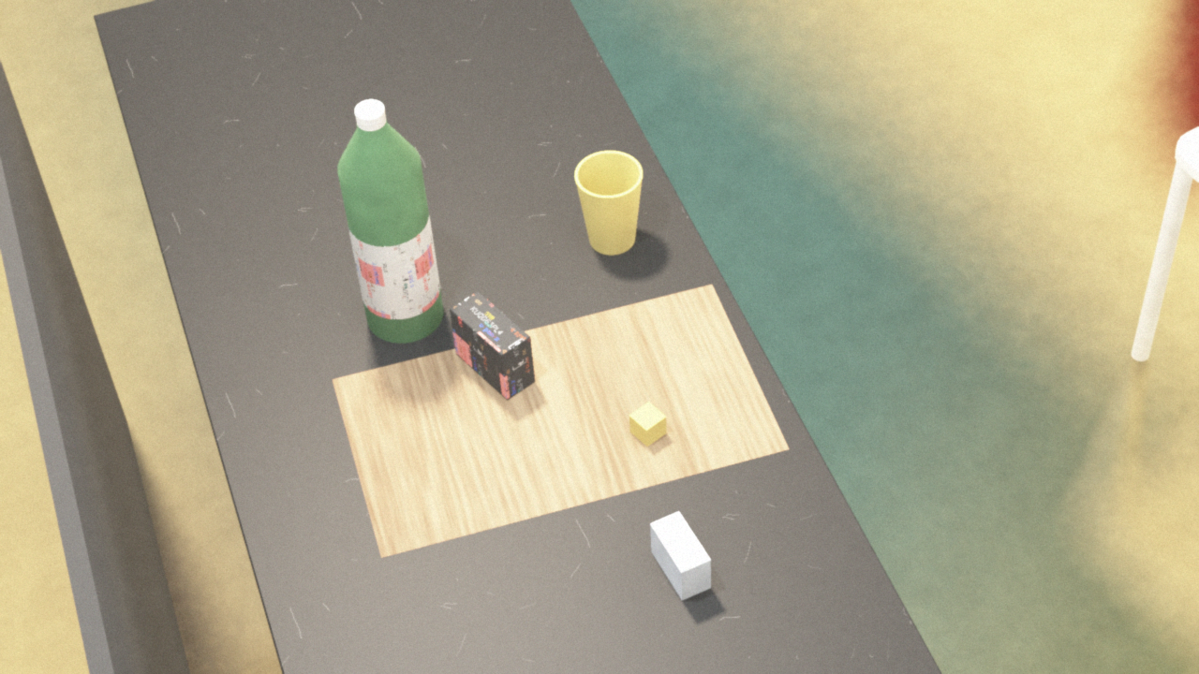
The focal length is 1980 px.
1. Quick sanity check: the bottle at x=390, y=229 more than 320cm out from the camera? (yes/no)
no
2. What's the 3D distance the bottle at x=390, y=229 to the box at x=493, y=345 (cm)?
about 16cm
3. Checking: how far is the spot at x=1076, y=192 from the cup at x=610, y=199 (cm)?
about 151cm
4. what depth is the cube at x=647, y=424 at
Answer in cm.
about 210cm
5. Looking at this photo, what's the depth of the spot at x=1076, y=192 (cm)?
about 349cm
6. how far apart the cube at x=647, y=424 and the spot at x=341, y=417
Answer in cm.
about 34cm
